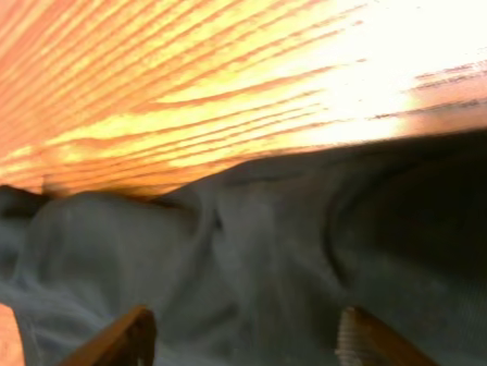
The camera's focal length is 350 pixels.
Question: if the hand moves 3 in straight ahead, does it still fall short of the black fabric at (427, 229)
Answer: No

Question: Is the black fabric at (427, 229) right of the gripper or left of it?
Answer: Right

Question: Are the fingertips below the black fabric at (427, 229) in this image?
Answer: Yes

